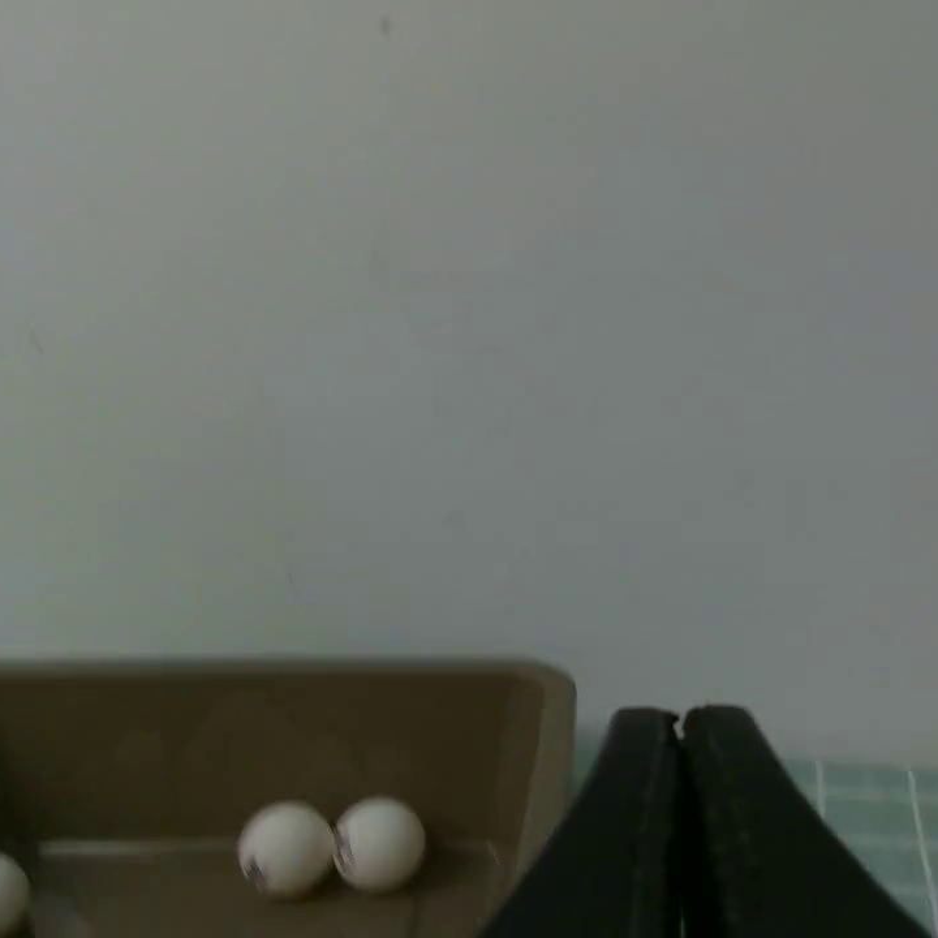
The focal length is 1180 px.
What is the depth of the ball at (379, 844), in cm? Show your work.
True size ≈ 3.9 cm
Edges: (336, 844), (425, 844)
Size in pixels = 425 − 336 = 89 px
Distance = focal length × true size ÷ size in pixels = 1180 × 3.9 ÷ 89 = 51.7 cm
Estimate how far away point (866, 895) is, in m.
0.081
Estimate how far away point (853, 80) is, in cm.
49.3
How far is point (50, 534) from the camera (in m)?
0.647
